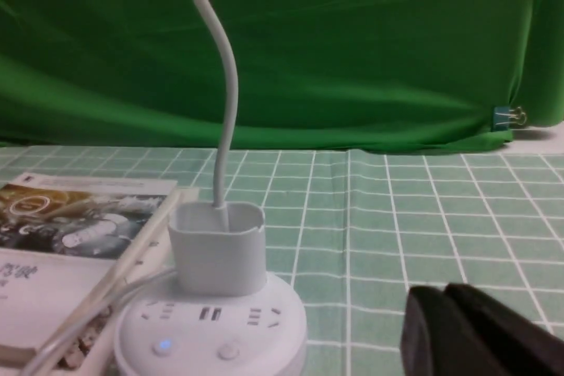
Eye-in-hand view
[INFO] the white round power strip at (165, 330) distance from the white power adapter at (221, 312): 40 millimeters.
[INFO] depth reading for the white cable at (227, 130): 329 millimeters.
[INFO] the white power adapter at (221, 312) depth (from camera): 340 millimeters.
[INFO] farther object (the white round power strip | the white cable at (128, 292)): The white cable.
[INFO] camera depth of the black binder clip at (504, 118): 627 millimeters.
